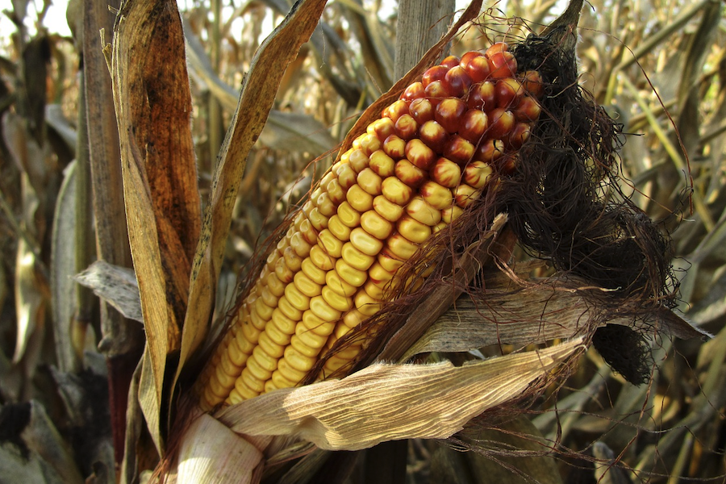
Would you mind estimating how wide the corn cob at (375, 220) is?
4.9 cm
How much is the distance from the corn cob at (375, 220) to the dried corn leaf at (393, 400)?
My estimate is 6.1 cm.
